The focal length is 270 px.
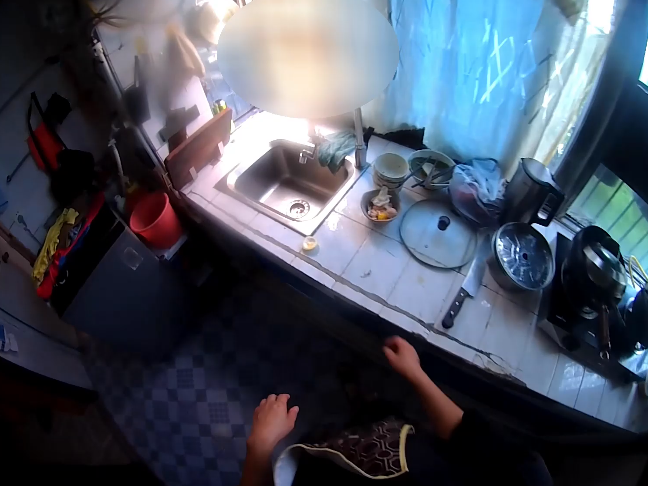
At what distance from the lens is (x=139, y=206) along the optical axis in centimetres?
100.2

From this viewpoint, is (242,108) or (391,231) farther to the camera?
(242,108)

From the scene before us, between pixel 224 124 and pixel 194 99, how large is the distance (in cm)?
17.8

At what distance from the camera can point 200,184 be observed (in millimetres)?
1060

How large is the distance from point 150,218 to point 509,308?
1.354 meters

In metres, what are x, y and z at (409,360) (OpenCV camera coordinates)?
(0.190, 0.261, 0.536)

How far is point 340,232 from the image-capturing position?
0.853 metres

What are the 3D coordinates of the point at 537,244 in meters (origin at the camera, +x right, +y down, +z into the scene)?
(0.699, 0.004, 0.673)

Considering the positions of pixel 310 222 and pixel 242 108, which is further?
pixel 242 108

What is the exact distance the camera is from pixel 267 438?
0.364 meters

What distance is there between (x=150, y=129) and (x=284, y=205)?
0.690 metres

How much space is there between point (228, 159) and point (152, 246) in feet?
1.721

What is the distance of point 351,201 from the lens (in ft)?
2.999

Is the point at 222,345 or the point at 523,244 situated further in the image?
the point at 222,345

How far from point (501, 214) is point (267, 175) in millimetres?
978

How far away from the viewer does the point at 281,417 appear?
1.354 ft

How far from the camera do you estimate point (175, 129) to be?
0.885 m

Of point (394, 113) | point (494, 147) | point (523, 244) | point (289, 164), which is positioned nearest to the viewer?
point (523, 244)

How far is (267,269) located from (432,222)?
85.8 centimetres

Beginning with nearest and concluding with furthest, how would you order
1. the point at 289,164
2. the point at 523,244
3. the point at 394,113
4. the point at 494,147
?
the point at 523,244, the point at 494,147, the point at 394,113, the point at 289,164

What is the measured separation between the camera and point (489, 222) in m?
0.787

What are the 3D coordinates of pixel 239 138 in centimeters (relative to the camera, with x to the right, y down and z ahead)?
(-41.6, -51.6, 121.0)

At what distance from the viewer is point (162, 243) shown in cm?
103.4
